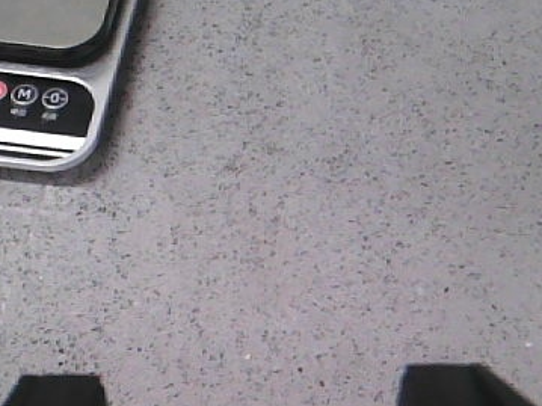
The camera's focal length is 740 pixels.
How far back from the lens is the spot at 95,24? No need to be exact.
0.35 m
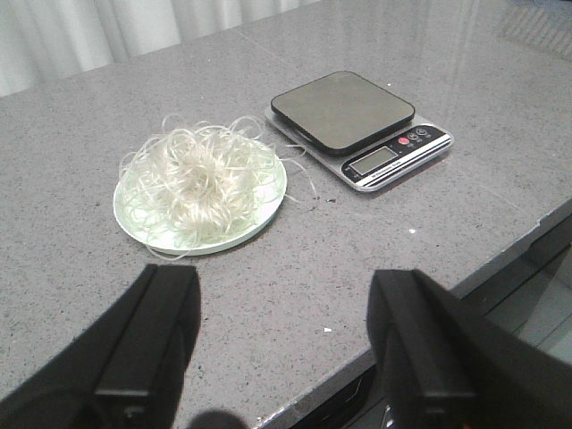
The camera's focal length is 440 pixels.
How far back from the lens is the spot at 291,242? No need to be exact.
0.43 m
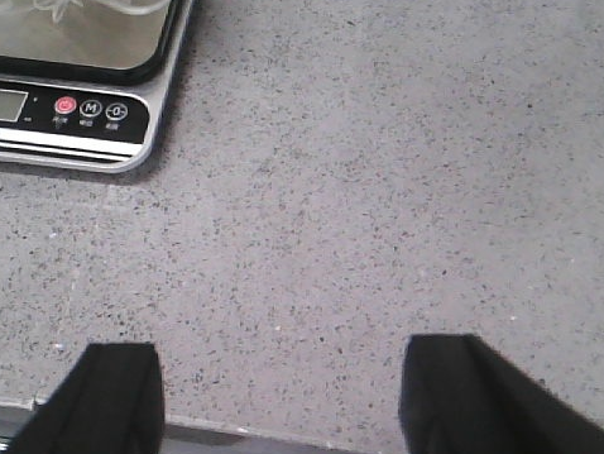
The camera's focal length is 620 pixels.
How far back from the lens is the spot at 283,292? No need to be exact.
0.32 m
